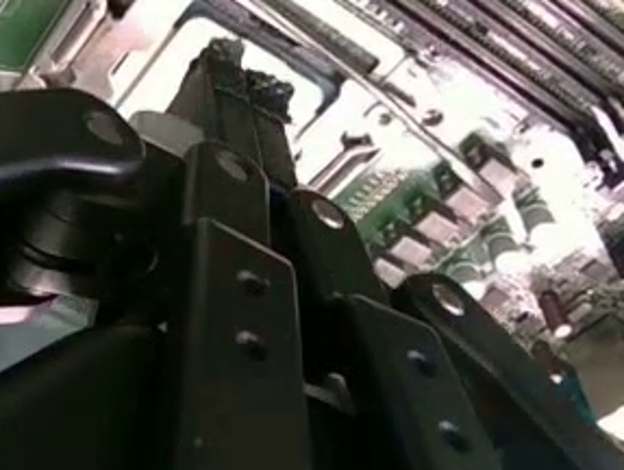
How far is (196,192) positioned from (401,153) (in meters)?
0.123

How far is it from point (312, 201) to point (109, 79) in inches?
3.47

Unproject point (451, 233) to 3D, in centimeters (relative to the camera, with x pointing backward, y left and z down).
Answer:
(-24.0, -3.6, -0.1)

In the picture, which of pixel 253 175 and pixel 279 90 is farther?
pixel 279 90

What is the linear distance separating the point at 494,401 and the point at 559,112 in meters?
0.122

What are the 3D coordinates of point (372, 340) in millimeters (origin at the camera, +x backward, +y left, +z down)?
(-96, -6, 11)

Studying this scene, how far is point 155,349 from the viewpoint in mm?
86

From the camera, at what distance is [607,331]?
0.889 ft

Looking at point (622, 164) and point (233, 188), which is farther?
point (622, 164)

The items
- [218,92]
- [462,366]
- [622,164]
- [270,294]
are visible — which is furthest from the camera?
[622,164]

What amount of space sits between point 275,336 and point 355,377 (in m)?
0.013

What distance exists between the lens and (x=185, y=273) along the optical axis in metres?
0.090

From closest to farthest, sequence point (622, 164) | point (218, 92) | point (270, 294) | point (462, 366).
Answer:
point (270, 294)
point (462, 366)
point (218, 92)
point (622, 164)

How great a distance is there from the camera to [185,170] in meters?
0.114

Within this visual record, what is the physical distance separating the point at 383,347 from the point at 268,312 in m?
0.014

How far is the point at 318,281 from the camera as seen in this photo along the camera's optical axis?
0.109m

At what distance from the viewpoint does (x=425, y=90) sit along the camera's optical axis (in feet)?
0.696

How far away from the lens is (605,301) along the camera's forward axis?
0.267m

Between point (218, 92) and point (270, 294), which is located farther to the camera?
point (218, 92)

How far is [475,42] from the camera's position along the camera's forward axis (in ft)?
0.661

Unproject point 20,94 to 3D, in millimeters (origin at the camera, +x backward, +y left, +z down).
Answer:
(-106, 37, -18)

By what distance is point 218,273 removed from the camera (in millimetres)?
91
